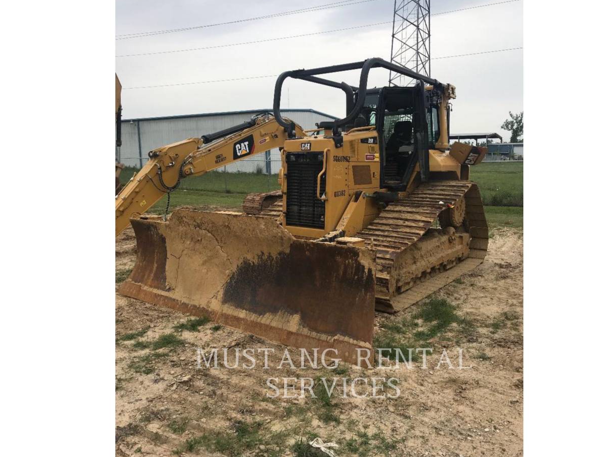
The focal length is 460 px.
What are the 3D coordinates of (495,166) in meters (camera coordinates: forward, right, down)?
(24.78, 10.40, -3.37)

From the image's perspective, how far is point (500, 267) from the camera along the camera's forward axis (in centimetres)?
721

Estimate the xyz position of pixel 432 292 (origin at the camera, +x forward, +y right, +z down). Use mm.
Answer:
(5827, 1634, 817)

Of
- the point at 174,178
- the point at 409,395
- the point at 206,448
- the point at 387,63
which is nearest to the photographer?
the point at 206,448

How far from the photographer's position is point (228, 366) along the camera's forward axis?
154 inches

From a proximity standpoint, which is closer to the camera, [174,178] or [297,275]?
[297,275]

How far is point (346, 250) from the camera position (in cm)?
414

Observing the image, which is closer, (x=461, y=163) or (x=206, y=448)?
(x=206, y=448)

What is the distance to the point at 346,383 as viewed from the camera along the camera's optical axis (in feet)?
11.7

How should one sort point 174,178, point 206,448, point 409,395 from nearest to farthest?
point 206,448 < point 409,395 < point 174,178

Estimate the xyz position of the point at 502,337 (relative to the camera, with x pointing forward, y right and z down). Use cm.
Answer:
(446, 195, 108)

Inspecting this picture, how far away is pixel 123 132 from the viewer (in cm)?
3182

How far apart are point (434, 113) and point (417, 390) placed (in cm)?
487

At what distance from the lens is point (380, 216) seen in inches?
233

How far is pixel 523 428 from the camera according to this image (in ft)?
9.69

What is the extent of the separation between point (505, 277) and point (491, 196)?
9.04 m

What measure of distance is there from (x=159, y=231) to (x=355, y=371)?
309 centimetres

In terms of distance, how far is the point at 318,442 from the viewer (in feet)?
9.30

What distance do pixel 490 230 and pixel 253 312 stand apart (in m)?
7.49

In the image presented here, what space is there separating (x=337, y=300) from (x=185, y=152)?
3680 millimetres

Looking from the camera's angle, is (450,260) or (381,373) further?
(450,260)

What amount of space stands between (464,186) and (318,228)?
2.28m

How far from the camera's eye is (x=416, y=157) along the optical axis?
21.3 feet
